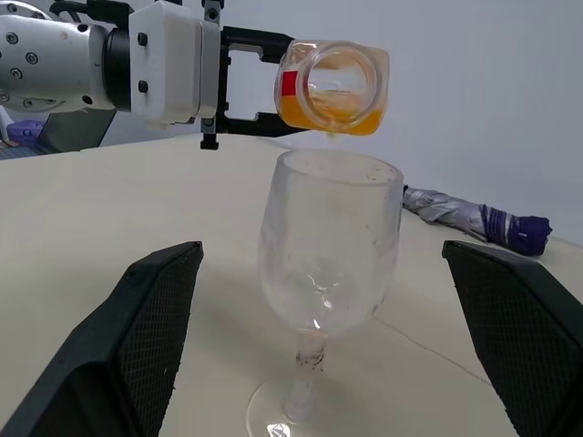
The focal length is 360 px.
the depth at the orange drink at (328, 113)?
Estimated at 17.6 cm.
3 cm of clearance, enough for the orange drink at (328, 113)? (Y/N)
N.
